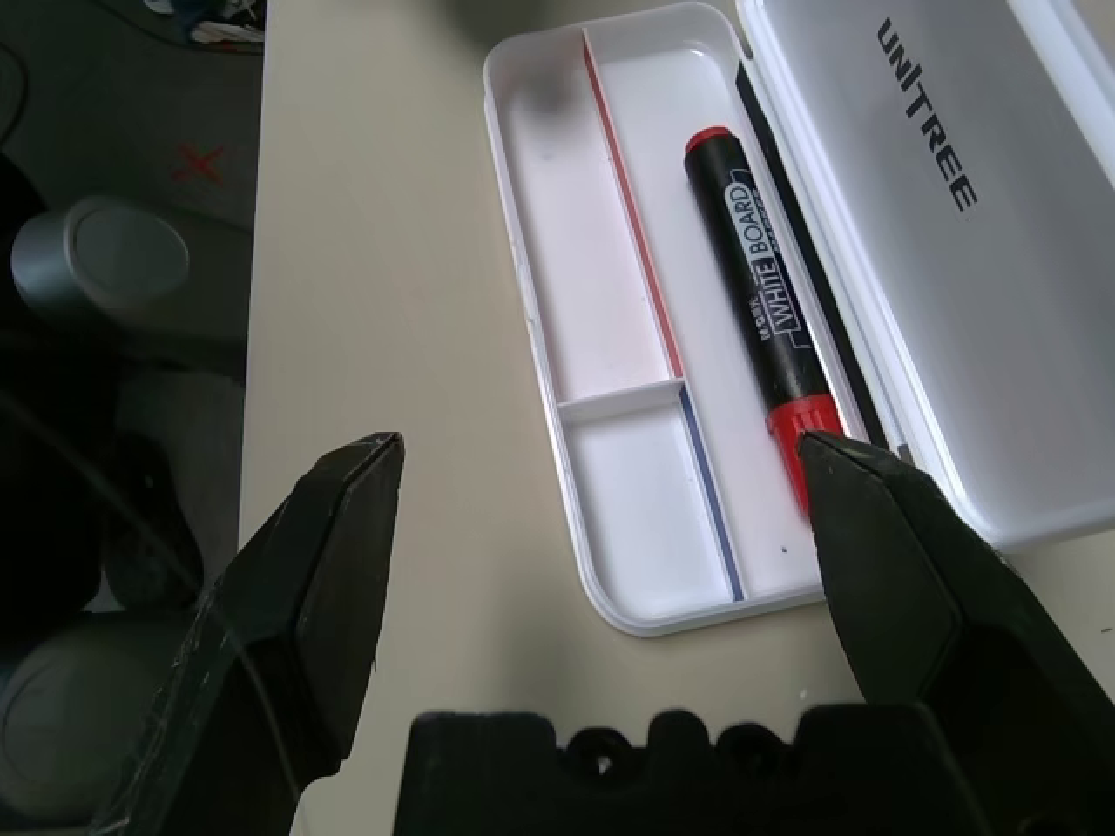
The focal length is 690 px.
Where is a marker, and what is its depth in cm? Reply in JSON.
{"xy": [798, 401], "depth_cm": 18.2}
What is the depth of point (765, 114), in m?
0.22
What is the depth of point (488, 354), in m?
0.21
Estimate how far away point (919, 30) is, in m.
0.15
